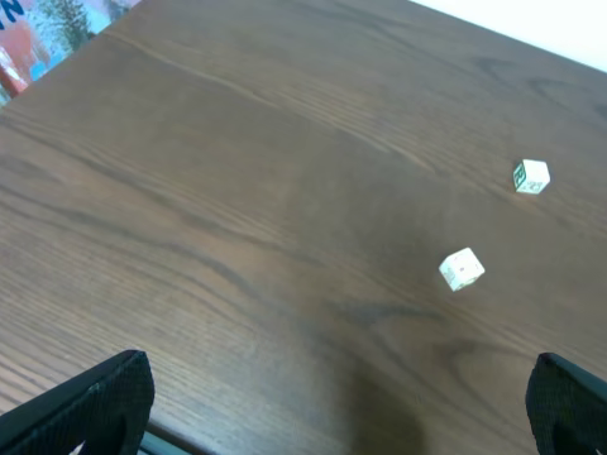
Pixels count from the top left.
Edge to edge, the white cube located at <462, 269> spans 1.6 inches.
